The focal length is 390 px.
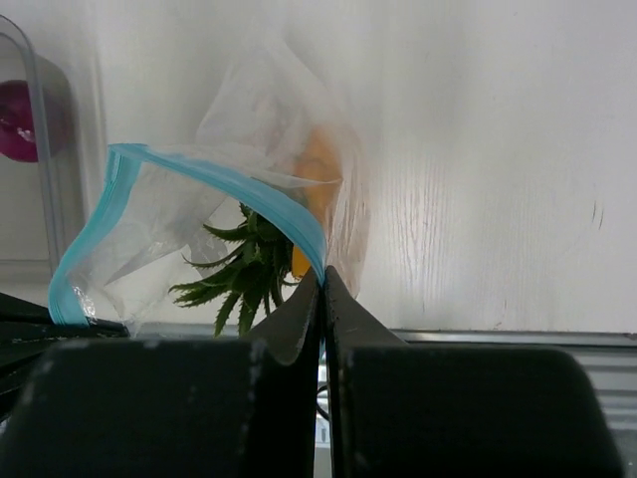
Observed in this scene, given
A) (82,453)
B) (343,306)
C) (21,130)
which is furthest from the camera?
(21,130)

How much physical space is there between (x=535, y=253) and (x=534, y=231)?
0.025 m

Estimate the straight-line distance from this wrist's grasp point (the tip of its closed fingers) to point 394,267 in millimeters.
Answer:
304

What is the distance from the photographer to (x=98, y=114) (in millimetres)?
438

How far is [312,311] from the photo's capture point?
0.104m

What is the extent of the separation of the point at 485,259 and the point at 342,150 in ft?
0.651

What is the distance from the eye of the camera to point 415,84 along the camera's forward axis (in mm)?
410

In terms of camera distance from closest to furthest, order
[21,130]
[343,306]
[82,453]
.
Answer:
[82,453] < [343,306] < [21,130]

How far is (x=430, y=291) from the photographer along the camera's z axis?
442mm

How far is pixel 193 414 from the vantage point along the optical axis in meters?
0.032

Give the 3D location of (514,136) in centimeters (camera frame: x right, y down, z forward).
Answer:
(20.3, -9.8, 41.1)

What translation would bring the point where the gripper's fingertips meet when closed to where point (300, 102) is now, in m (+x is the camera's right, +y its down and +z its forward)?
(-0.021, -0.150, 0.257)

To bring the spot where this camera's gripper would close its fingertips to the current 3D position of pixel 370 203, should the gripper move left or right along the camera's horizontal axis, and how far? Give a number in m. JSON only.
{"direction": "right", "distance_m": 0.055}

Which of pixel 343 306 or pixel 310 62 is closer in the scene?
pixel 343 306

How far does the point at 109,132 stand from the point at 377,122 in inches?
11.74

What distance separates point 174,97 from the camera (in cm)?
43.0

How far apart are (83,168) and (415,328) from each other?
42.3 centimetres

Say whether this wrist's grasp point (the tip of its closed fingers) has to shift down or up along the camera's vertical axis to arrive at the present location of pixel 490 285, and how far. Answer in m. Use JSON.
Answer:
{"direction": "down", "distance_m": 0.045}

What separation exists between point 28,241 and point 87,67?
0.216 metres

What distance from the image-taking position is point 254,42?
41.7 cm

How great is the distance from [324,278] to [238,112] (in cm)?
32.7

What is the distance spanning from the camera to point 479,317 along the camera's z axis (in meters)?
0.442

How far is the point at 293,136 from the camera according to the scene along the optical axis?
0.398 m

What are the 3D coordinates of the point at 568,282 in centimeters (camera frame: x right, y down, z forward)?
(27.6, 5.8, 43.1)

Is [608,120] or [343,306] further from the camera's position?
[608,120]

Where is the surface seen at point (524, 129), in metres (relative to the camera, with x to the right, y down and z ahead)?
(0.213, -0.105, 0.410)

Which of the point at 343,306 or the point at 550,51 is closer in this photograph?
the point at 343,306
